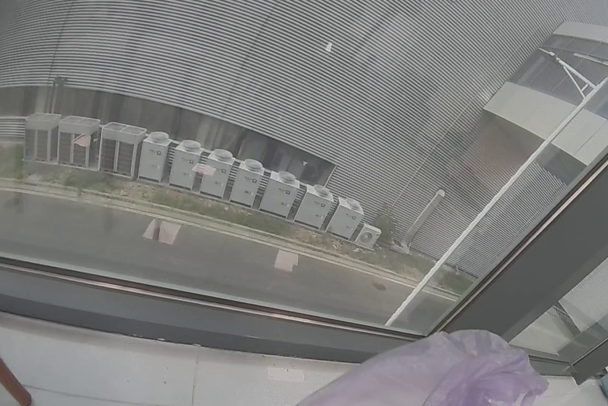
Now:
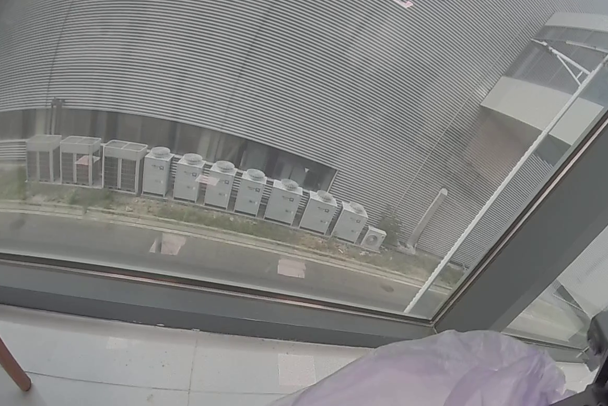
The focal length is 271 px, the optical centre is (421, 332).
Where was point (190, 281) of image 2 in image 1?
[191, 295]
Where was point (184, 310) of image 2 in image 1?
[186, 326]
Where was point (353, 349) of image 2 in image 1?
[352, 365]
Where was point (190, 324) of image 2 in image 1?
[192, 339]
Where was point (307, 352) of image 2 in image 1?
[308, 369]
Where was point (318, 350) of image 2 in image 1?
[318, 367]
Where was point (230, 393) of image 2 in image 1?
out of view
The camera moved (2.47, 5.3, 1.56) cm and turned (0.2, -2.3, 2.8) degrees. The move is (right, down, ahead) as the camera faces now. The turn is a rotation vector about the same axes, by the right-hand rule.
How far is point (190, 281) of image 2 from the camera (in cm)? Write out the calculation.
Same point in image 1: (191, 295)
Lens distortion: too large to triangulate
Depth ≈ 44.3 cm
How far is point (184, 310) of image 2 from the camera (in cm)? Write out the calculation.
Same point in image 1: (186, 326)
Lens distortion: too large to triangulate
Depth ≈ 41.0 cm
